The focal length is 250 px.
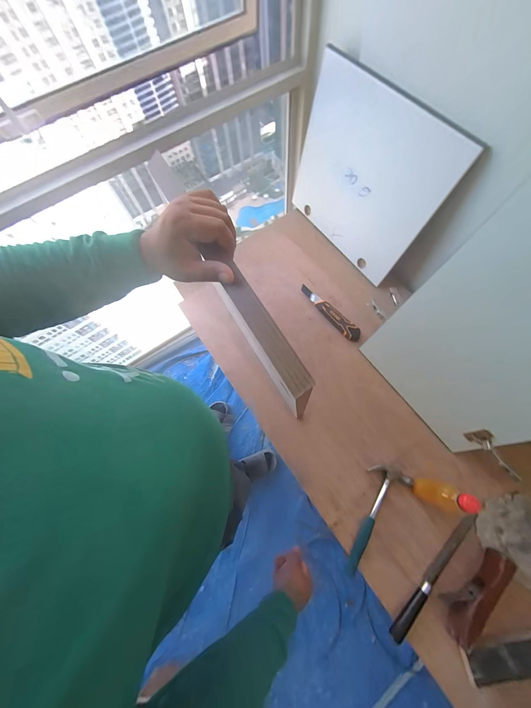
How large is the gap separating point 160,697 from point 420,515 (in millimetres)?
583

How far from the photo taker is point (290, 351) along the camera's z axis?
0.829ft

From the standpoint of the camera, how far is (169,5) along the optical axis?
0.678 meters

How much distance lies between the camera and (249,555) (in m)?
1.074

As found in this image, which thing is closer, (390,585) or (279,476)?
(390,585)

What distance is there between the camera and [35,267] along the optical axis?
291mm

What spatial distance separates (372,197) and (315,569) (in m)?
1.368

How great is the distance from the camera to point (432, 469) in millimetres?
602

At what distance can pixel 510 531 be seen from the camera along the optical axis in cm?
55.7

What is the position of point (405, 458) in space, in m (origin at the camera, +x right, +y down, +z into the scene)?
(0.344, 0.258, 0.620)

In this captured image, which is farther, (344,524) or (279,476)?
(279,476)

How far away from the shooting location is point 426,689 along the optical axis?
906 mm

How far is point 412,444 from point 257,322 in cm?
58.1

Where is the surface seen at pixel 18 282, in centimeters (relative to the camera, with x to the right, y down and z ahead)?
(-28.1, -8.2, 28.7)

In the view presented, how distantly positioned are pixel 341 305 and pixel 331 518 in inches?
22.51

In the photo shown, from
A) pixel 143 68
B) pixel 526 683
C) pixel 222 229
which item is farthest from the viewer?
pixel 143 68

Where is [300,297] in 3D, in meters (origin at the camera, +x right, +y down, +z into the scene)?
(0.109, -0.178, 0.791)

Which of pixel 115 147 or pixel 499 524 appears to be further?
pixel 115 147

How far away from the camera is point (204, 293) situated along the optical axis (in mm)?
819

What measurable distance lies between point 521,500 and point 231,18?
1.396 m

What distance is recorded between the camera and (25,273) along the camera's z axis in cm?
28.8

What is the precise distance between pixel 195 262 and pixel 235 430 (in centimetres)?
108.2

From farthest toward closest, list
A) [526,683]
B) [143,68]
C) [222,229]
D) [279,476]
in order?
1. [279,476]
2. [143,68]
3. [526,683]
4. [222,229]
